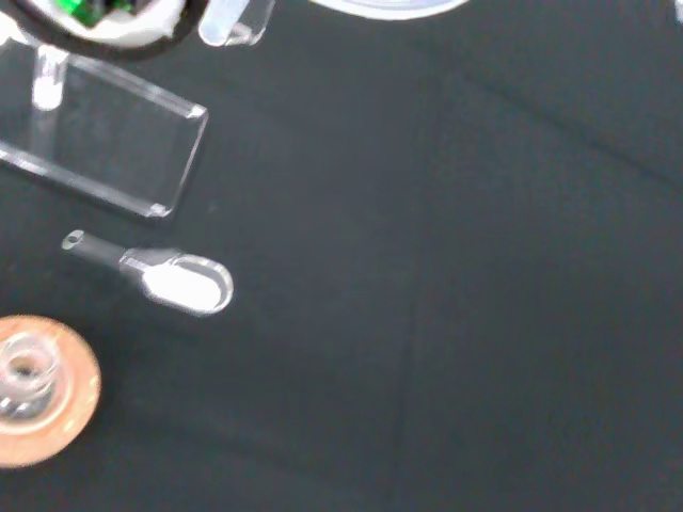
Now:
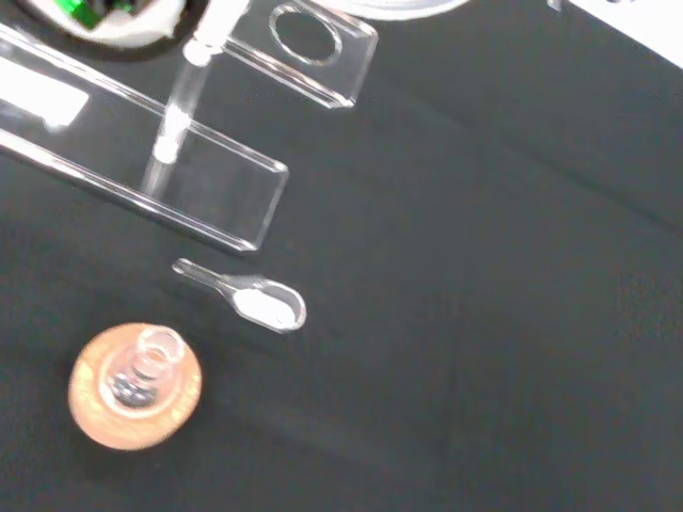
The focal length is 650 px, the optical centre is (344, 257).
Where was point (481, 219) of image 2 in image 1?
[436, 165]
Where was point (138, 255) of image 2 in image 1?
[17, 228]
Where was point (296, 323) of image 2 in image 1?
[221, 304]
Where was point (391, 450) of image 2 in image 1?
[334, 440]
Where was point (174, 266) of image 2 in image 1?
[65, 241]
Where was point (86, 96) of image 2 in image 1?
out of view
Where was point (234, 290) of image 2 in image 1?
[142, 270]
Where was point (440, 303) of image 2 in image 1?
[389, 265]
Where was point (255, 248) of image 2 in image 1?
[167, 211]
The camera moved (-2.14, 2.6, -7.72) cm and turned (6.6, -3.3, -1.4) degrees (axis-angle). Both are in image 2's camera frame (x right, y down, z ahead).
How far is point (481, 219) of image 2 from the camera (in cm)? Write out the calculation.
Match in image 1: (436, 165)
Lens distortion: small
Corrected for the turn = (436, 165) rotated by (-6.6, 3.3, 1.4) degrees = (475, 243)
Parallax in y = 243 − 219 = 24 px
Pixels from centre = 243 − 257 = -14 px
Depth = (focal length × move down − pixels from centre × move ahead) / parallax = (650 × 2.6 − (-14) × (-7.72)) / 24 = (1690 − 108.08) / 24 = 1581.92 / 24 = 65.9 cm
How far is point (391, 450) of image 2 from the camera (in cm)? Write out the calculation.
Match in image 1: (334, 440)
Lens distortion: small
Corrected for the turn = (334, 440) rotated by (-6.6, 3.3, 1.4) degrees = (366, 524)
Parallax in y = 524 − 450 = 74 px
Pixels from centre = 524 − 257 = 267 px
Depth = (focal length × move down − pixels from centre × move ahead) / parallax = (650 × 2.6 − 267 × (-7.72)) / 74 = (1690 − (-2061.24)) / 74 = 3751.24 / 74 = 50.7 cm
